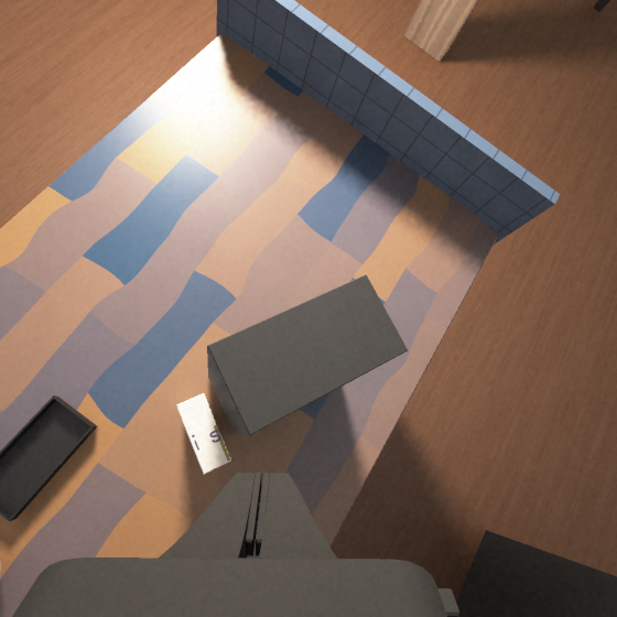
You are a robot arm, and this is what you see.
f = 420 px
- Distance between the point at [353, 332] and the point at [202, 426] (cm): 17
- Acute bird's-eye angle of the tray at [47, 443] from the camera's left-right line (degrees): 54
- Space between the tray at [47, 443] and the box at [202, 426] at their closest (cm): 9
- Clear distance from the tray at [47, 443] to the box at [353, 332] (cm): 13
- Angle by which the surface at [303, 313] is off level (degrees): 0
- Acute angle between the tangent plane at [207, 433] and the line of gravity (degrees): 90
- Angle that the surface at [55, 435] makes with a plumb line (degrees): 90
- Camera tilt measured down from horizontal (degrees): 70
